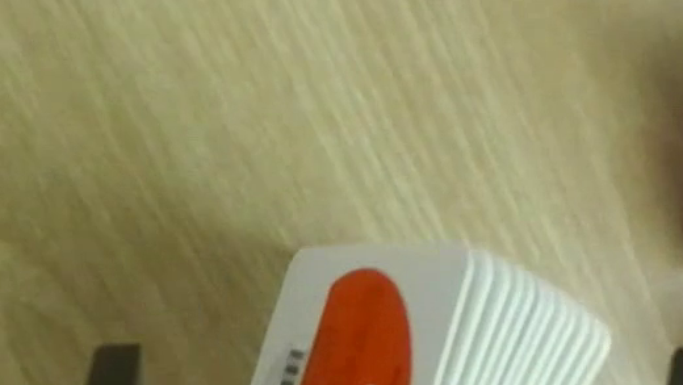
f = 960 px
viewer distance to the spot at pixel [386, 359] - 20.9 centimetres.
camera distance the spot at pixel [507, 55] minus the spot at pixel [235, 294] - 4.3 centimetres.
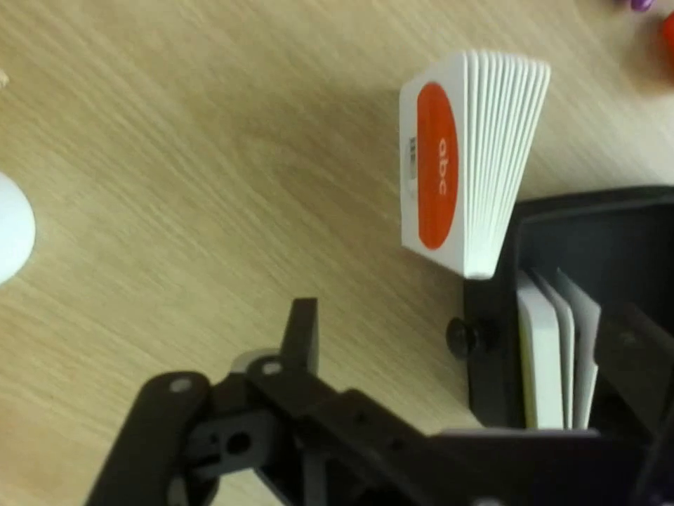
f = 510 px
viewer distance to the spot at pixel [328, 327] - 31.0 centimetres.
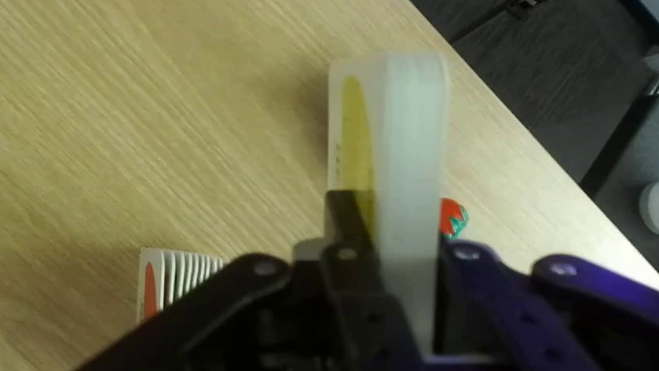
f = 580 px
viewer distance to the spot at pixel [562, 86] - 153.6 centimetres.
